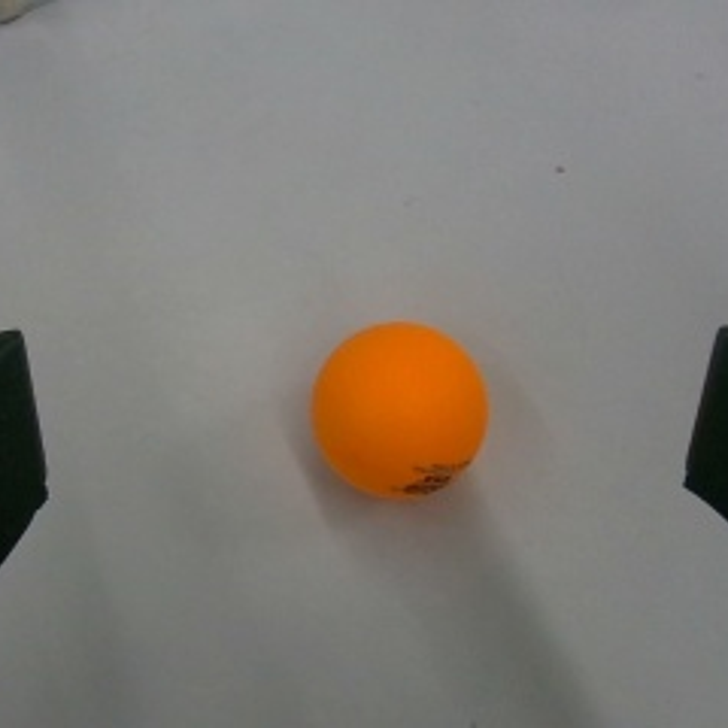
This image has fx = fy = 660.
Query: Guess how far the orange ball is from the lens.
Result: ~13.7 cm
Query: Does the orange ball measure wider than 1.6 cm across?
Result: Yes
